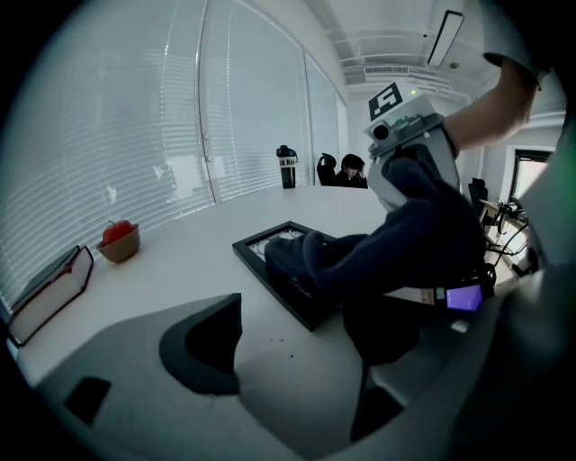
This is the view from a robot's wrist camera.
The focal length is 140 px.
- The black bottle vs the spot at pixel (168, 163): is the first one farther from the camera? True or false?
= True
